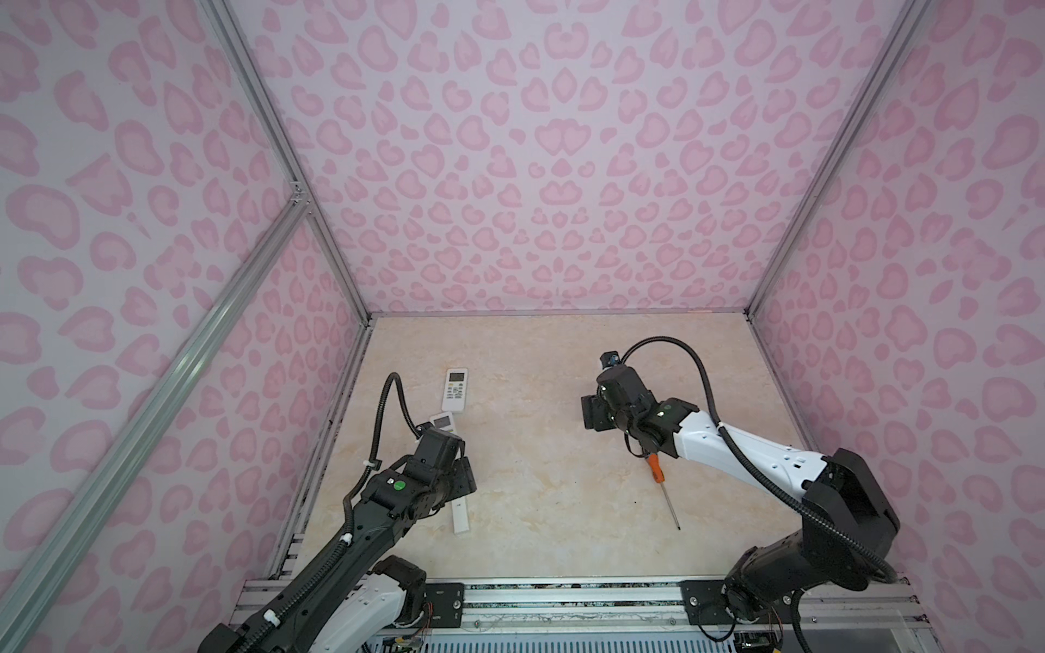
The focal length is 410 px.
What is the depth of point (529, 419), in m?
1.002
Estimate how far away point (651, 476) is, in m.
0.908
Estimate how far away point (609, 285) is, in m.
1.198
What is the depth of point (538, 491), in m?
0.885
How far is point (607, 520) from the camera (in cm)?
85.1
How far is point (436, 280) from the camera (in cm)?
116.6
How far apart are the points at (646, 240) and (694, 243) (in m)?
0.133
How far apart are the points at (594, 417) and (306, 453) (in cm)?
70.7
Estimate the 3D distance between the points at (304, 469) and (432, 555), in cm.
39.6
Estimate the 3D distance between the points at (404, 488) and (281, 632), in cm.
19.2
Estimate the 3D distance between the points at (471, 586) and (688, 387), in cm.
69.5
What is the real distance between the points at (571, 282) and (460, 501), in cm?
66.2
